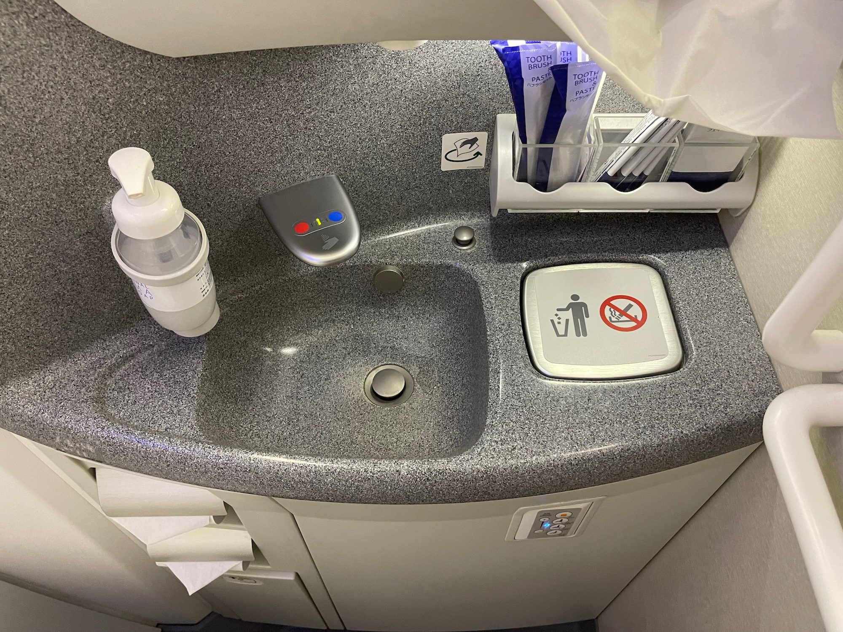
Can you tell how far the silver faucet housing near (314, 220) is from the camera?

~85.4 cm

Tell me how far into the scene the soap dispenser bottle near (162, 247) sits, measured from the camera.

~72.2 cm

how far away is the blue and white toothbrush package near (549, 105) from the camera in this shot

~77.3 cm

Please report the distance between the lens and the toothbrush packet near (532, 88).

~75.9 cm

